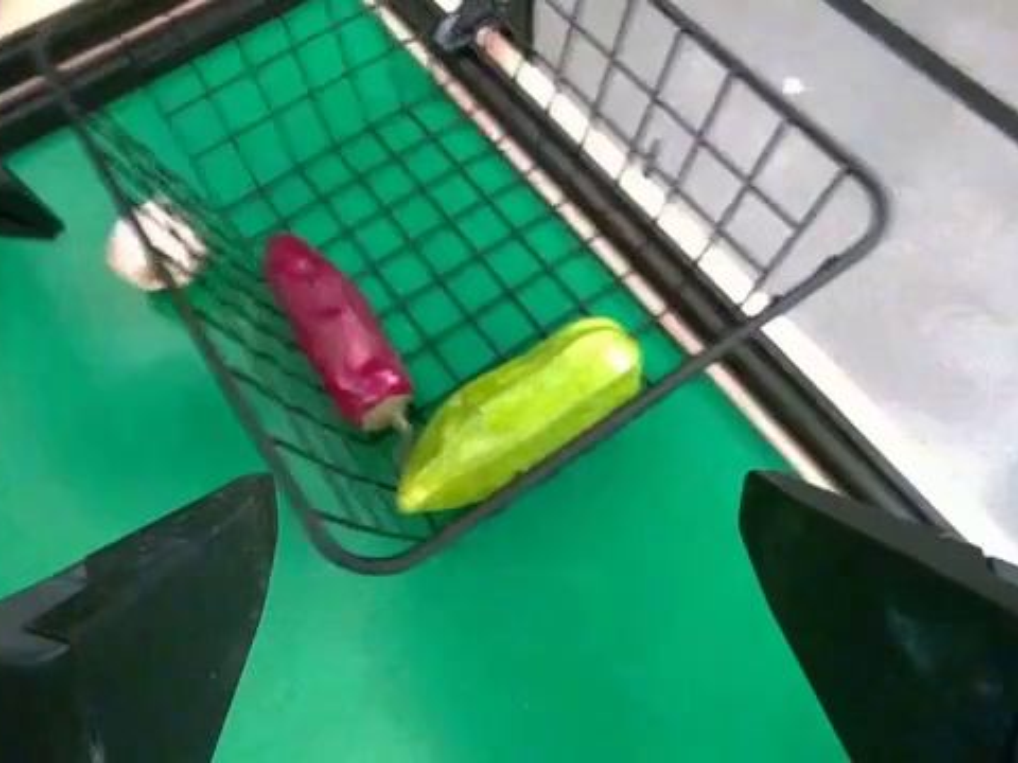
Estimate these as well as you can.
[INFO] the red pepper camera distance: 13.0in
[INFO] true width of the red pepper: 1.5in
